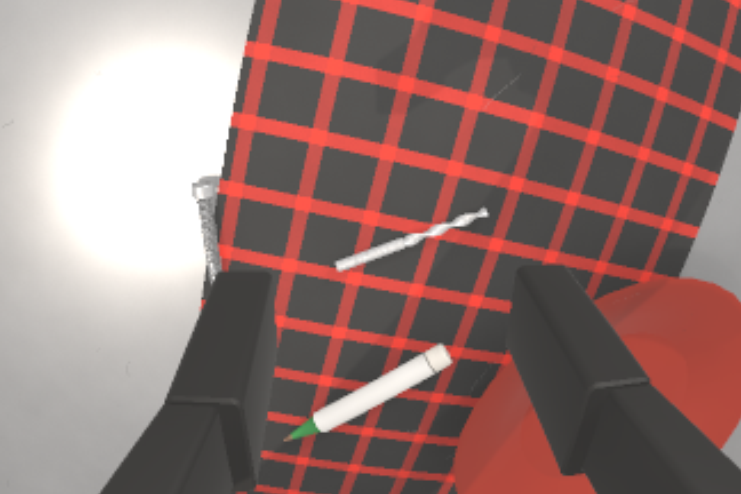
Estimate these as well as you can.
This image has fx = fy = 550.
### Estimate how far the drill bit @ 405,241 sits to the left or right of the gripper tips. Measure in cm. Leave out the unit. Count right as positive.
1.6

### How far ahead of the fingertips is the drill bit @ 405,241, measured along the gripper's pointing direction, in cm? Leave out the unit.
10.8

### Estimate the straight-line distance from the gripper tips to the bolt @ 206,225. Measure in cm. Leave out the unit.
12.2

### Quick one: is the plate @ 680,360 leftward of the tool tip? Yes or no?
no

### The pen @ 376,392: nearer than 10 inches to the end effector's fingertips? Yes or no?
yes

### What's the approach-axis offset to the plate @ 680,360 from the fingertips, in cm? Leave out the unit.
11.0

